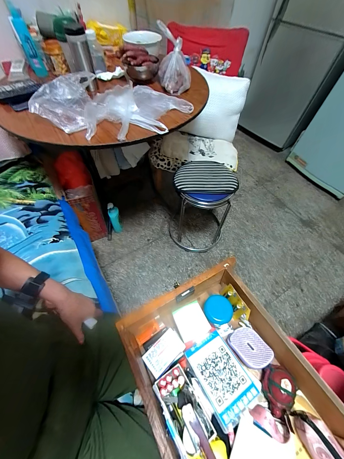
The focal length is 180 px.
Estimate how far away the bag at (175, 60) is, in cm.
72.4
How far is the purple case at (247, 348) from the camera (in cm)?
43.2
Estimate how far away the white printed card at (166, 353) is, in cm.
43.3
